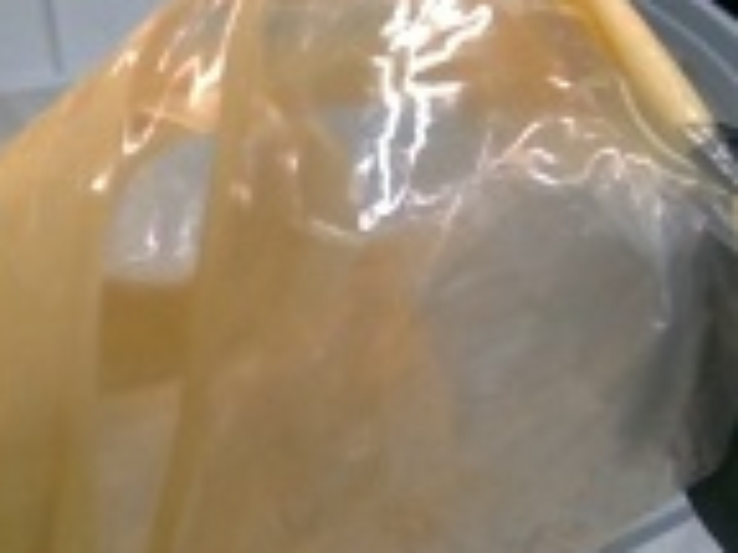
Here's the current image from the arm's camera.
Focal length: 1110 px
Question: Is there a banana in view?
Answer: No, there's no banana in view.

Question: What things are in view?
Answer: Shiny yellowish see-through plastic, a grey curved rim, dark gripper-like parts

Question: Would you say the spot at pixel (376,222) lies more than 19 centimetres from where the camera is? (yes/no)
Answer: no

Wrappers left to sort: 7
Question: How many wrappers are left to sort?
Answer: 7 wrappers

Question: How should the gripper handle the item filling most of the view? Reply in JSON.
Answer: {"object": "clear and yellowish plastic film", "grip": "pinch a fold gently", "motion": "lift slowly", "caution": "thin film may slip, snag or tear"}

